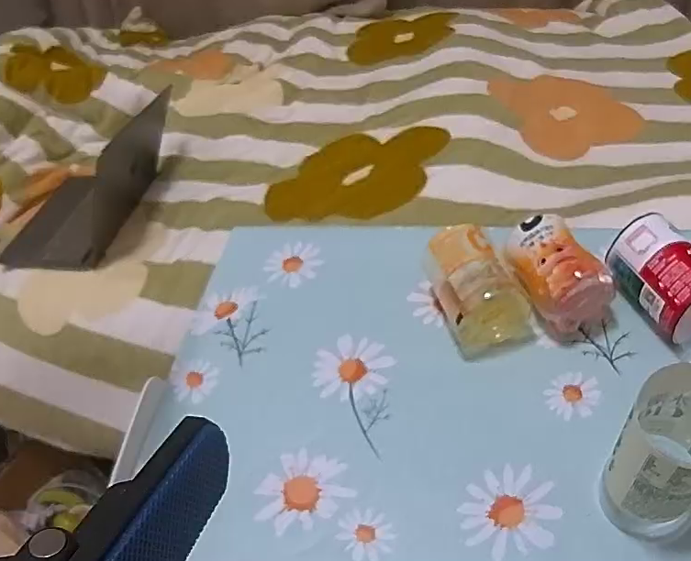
Operator: Determine the distance from the spot at 295,219 to the spot at 559,37. (Unit: metres)
Robot: 0.832m.
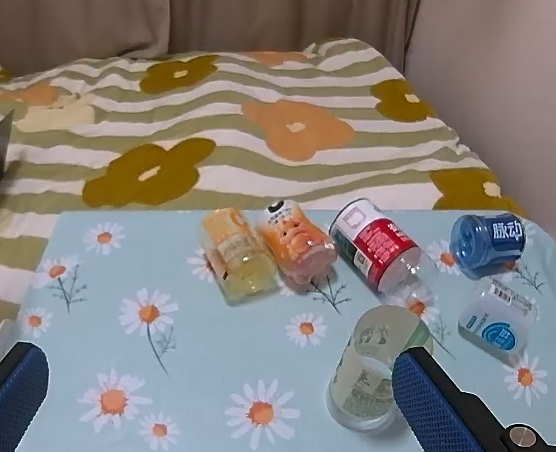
Operator: Determine the distance from the spot at 101,96 to the spot at 450,342. (Unit: metres)
Robot: 1.146m.
